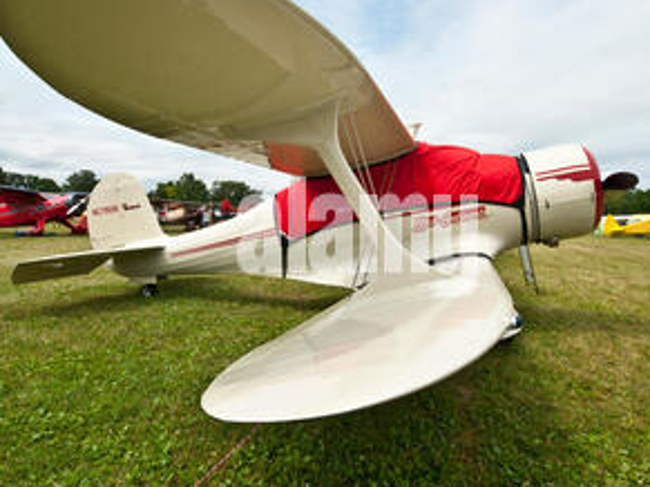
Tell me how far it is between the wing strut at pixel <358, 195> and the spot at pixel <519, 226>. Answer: Roughly 2.27m.
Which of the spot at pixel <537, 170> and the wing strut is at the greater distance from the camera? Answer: The spot at pixel <537, 170>.
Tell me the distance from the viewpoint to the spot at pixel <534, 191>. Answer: Roughly 4.25m.
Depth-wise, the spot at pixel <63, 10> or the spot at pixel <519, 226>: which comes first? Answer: The spot at pixel <63, 10>.
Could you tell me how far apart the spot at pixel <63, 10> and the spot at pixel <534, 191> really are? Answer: Roughly 4.20m.
